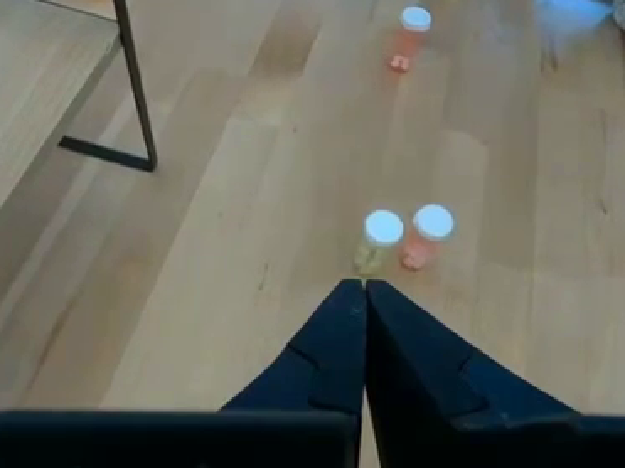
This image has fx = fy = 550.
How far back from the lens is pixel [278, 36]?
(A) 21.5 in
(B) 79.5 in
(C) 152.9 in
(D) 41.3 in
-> A
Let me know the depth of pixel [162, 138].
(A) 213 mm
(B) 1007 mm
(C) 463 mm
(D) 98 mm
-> C
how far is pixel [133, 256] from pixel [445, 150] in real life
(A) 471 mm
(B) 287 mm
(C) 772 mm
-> B
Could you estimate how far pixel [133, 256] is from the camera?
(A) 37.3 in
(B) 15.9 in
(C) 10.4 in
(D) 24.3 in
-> B
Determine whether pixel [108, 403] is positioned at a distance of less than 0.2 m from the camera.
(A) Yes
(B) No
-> B
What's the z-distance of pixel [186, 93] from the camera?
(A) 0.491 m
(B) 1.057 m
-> A
